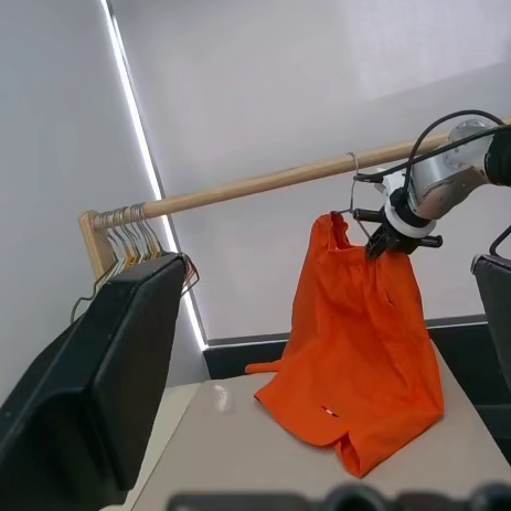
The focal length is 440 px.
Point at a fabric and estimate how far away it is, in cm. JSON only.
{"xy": [353, 389], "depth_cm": 60.1}
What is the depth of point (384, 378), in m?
0.60
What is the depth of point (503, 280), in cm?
9.3
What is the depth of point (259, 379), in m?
0.71
